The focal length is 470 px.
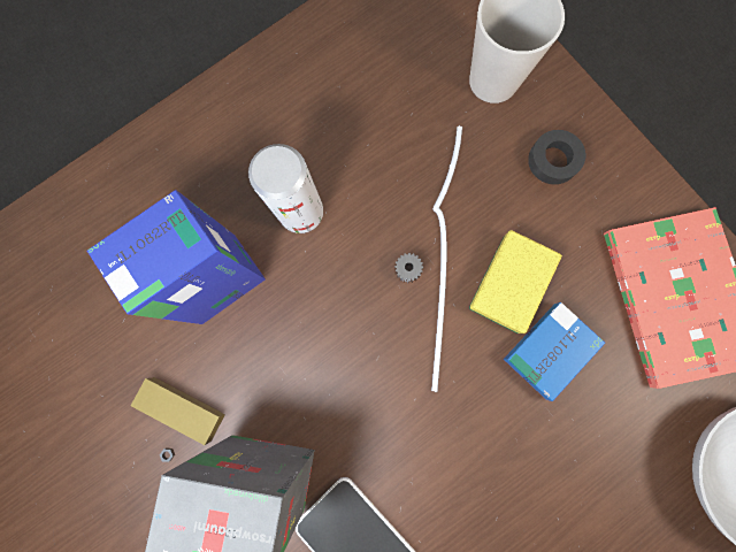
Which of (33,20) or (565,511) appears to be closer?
(565,511)

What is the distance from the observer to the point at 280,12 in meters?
1.40

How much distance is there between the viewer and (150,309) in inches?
15.86

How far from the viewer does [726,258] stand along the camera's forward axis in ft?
1.70

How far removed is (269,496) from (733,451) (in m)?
0.48

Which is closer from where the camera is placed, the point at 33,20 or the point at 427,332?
the point at 427,332

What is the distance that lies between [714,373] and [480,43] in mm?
427

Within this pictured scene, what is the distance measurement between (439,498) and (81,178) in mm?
560

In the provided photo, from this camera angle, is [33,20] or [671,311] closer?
[671,311]

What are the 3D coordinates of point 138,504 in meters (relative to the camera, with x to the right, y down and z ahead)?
(-0.250, 0.249, 0.512)

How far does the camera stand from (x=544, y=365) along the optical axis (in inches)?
19.74

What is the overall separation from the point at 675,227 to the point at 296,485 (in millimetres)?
486

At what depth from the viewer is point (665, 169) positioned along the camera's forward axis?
552 mm

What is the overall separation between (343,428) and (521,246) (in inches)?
11.03

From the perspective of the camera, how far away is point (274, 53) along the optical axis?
1.935 feet

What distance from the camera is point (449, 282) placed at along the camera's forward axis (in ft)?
1.77

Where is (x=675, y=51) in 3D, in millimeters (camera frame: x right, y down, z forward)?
(880, -643, 1343)

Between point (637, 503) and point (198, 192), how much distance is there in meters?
0.60

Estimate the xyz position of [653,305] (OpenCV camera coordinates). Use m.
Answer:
(0.312, 0.032, 0.513)

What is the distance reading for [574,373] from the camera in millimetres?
499

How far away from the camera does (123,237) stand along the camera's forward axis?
0.39 metres
